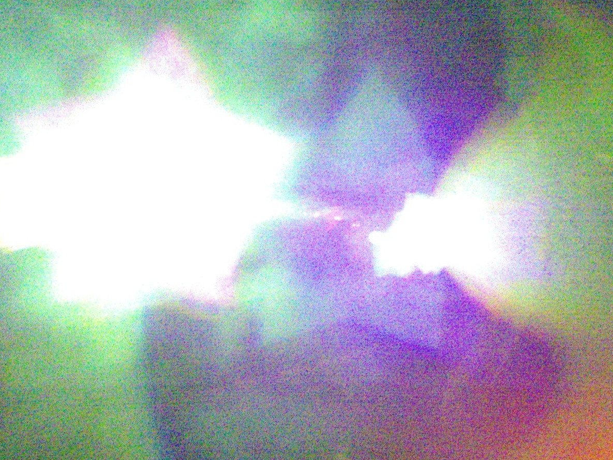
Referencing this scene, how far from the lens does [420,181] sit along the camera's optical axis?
4110 centimetres

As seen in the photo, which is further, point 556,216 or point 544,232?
point 556,216

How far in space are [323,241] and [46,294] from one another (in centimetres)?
804

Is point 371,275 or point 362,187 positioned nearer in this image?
point 371,275

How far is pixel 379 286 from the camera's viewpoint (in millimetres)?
10591

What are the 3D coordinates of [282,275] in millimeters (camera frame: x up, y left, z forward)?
(-889, 493, 10614)

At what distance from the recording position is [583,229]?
26.2m

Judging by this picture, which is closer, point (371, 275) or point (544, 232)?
point (371, 275)

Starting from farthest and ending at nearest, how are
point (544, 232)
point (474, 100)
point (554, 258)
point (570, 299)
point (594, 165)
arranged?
point (474, 100) > point (594, 165) > point (544, 232) > point (554, 258) > point (570, 299)

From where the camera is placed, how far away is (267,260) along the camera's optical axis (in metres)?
12.2

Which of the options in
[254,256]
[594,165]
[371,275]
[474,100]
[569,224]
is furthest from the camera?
[474,100]

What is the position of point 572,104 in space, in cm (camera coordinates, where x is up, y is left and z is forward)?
(950, -2084, 4045)

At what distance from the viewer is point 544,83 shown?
39.8 m

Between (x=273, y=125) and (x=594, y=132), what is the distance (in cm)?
2768

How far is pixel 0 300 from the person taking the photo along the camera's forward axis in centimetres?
722

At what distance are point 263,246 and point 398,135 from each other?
2977 centimetres

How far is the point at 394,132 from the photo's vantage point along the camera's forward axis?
42.7 meters

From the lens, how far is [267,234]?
515 inches

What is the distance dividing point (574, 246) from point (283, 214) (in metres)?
11.2

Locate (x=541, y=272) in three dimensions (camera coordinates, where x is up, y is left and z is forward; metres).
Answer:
(-0.96, -5.53, 12.32)

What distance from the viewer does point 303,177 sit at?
44817 millimetres

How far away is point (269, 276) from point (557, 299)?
5.16 meters

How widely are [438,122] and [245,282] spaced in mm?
33665
